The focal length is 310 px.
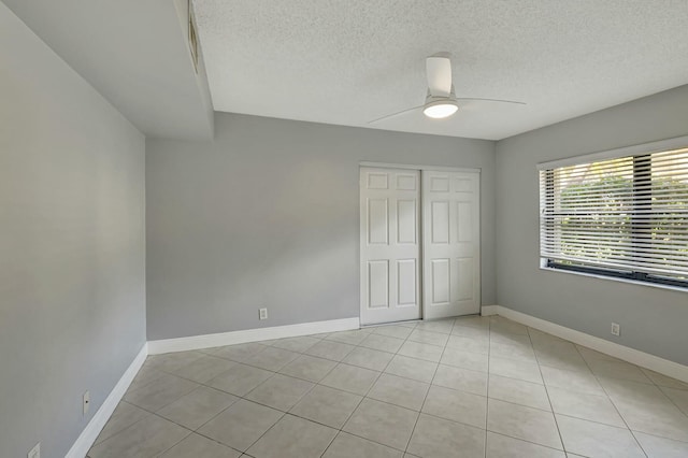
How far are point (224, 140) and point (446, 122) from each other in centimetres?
258

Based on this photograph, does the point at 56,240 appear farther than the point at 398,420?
No

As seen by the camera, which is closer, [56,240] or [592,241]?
[56,240]

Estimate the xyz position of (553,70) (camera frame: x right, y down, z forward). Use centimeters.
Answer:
(162, -123, 240)

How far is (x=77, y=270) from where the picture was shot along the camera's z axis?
1810 mm

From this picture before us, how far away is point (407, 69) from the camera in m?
2.41

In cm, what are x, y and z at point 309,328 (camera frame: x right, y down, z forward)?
(-42, 119, 371)

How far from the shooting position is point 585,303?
11.1 ft

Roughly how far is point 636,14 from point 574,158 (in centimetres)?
199

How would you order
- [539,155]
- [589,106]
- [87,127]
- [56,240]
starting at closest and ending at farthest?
[56,240] < [87,127] < [589,106] < [539,155]

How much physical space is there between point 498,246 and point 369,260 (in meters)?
2.01

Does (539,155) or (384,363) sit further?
(539,155)

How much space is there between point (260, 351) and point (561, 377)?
283 centimetres

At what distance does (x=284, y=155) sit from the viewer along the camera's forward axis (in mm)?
3604

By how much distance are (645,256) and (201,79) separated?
4.15 metres

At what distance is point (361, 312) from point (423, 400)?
1682mm

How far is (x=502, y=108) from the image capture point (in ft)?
10.4

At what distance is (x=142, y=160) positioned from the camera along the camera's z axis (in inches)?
121

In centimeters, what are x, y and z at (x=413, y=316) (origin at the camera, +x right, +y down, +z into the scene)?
(95, 119, 422)

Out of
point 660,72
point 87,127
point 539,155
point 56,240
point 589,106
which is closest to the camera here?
point 56,240

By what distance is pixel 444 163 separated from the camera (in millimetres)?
4305

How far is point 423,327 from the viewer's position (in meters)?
3.99

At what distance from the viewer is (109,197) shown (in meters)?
2.27
